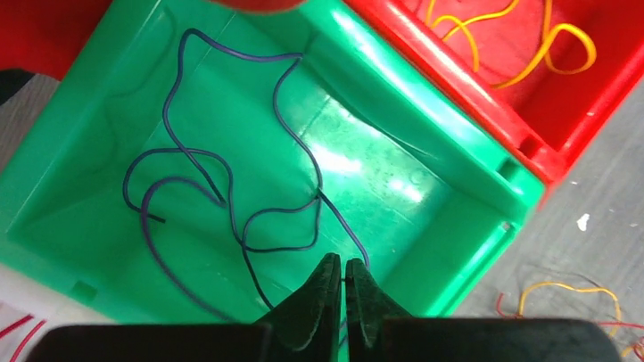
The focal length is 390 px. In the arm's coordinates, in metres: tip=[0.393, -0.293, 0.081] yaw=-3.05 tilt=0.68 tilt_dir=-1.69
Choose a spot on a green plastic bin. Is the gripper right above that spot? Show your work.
Green plastic bin: at (433, 193)
Going straight down, the gripper lands at: (325, 227)
Offset right in the picture ≈ 0.059 m
Offset up in the picture ≈ 0.017 m
Picture right, in the arm's axes = (cos(yaw), sin(yaw)) = (cos(-3.05), sin(-3.05)) = (-0.996, -0.091)
Picture up, in the arm's axes = (-sin(yaw), cos(yaw)) = (0.091, -0.996)
Move = offset right × picture right + offset up × picture up = 0.059 × (-0.996, -0.091) + 0.017 × (0.091, -0.996) = (-0.057, -0.022) m
Goal = tip + move = (0.393, -0.293) + (-0.057, -0.022) = (0.336, -0.315) m
Distance to move = √((-0.057)² + (-0.022)²) = 0.061 m
Lined up (within 0.02 m)? 0.061 ≥ 0.02, so no
